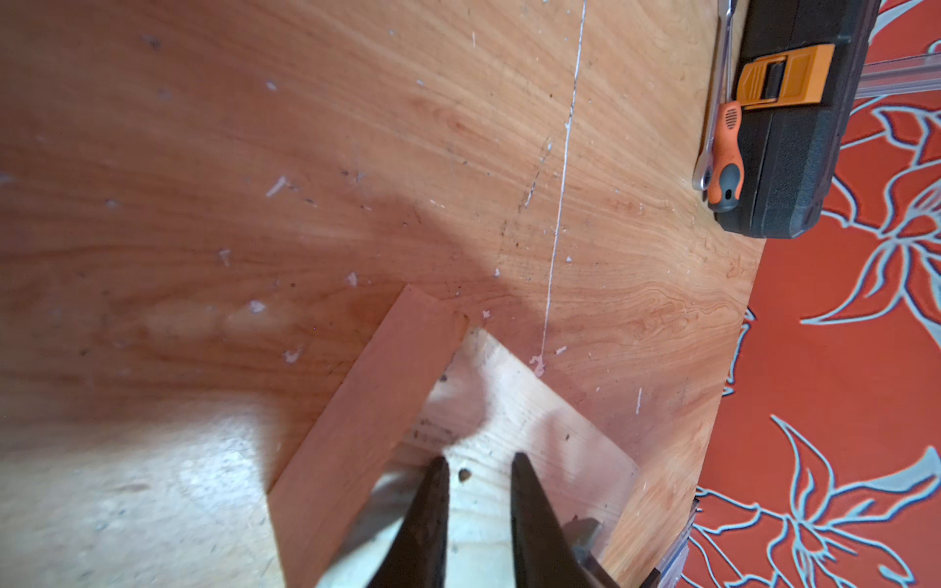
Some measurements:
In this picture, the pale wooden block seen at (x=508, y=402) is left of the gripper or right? Confirmed: right.
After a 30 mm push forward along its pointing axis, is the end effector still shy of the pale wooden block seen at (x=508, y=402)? nope
